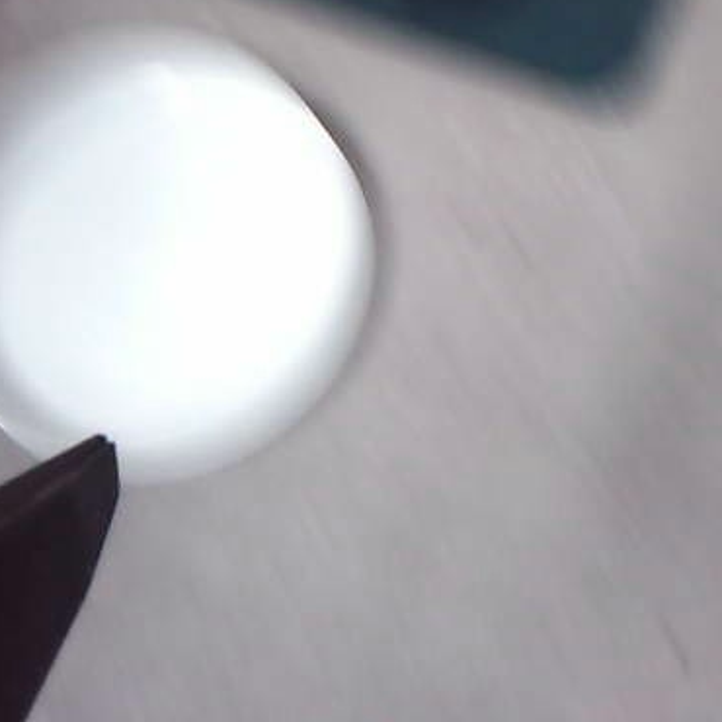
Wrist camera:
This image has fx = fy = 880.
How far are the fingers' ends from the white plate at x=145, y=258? roughly 12.1 in
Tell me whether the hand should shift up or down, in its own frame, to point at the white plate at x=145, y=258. down
